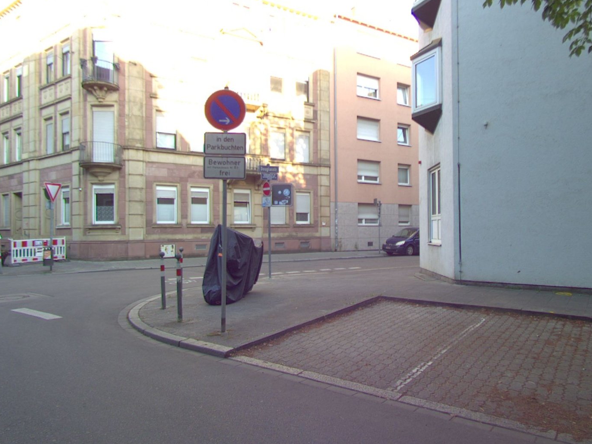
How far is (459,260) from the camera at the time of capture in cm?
983

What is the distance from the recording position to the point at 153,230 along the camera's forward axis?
20.9 meters

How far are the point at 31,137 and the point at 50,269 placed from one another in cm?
1001

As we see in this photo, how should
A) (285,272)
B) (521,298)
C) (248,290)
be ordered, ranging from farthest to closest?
(285,272), (248,290), (521,298)

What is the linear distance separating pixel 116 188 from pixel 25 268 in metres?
4.85

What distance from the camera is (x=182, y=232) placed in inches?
849

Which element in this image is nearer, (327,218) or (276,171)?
(276,171)

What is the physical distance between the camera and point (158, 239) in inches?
824

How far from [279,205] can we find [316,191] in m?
13.0

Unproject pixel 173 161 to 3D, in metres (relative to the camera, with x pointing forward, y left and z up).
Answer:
(21.41, 5.99, 2.91)

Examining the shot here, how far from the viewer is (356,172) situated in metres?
27.2

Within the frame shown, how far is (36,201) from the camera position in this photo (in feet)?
75.7

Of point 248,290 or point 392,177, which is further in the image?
point 392,177

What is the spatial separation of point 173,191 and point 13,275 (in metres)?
7.66

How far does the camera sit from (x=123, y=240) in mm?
20113

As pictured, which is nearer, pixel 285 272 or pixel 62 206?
pixel 285 272

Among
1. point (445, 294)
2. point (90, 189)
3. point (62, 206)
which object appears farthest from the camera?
point (62, 206)

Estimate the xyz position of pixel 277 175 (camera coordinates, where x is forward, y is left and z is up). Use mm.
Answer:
(12689, 536, 1330)

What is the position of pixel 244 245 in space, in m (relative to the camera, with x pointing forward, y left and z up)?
(8.87, 1.05, -0.47)

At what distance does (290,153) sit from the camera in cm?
2486

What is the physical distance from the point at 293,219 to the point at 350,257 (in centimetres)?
395

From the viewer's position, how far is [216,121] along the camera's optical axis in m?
6.08

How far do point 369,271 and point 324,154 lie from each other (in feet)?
39.3
